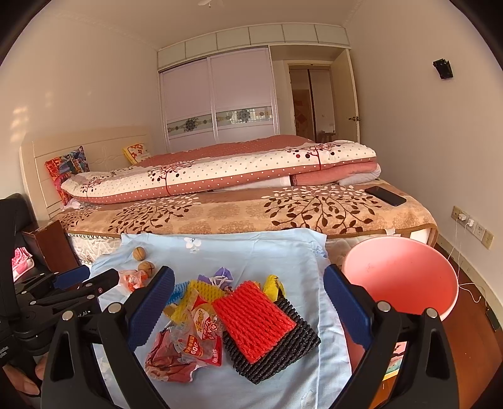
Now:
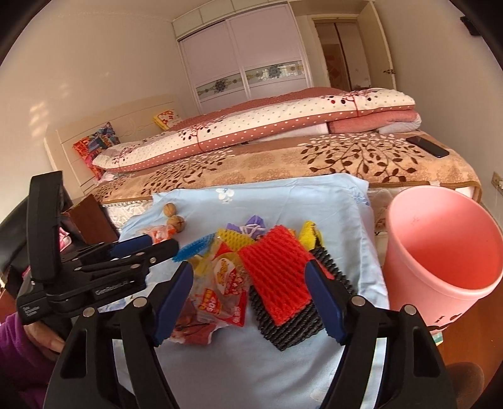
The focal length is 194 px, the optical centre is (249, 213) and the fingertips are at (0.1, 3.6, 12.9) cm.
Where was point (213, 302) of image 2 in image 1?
[195, 346]
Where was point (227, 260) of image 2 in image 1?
[203, 310]
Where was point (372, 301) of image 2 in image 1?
[331, 339]
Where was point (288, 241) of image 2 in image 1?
[256, 295]
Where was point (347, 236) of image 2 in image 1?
[306, 287]
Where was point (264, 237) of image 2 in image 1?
[234, 290]
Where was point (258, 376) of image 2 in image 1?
[238, 406]
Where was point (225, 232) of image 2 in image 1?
[197, 283]
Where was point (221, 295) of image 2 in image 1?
[200, 340]
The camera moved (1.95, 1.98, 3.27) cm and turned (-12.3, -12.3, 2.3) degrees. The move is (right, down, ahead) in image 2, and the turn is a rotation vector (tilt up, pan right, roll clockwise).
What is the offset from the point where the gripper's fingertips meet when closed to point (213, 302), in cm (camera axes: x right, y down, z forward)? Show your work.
Same point in image 1: (195, 346)
Lens distortion: too large to triangulate
Depth ≈ 16.1 cm
Right of the camera ≈ -3.3 cm
Down from the camera ≈ 8.1 cm
Offset = (right, down, depth) - fingertips = (-3.3, 8.1, 16.1) - (0.1, 3.6, 12.9) = (-3.4, 4.5, 3.2) cm
Between the fingers? no
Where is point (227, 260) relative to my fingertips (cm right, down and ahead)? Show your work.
Same point in image 1: (203, 310)
Lens distortion: too large to triangulate
Depth ≈ 19.7 cm
Right of the camera = (x - centre x) · depth / focal length = (227 - 249) · 19.7 / 194 = -2.2 cm
Down from the camera = (y - centre y) · depth / focal length = (260 - 213) · 19.7 / 194 = 4.8 cm
Offset = (right, down, depth) - fingertips = (-2.2, 4.8, 19.7) - (0.1, 3.6, 12.9) = (-2.3, 1.2, 6.8) cm
Between the fingers? no
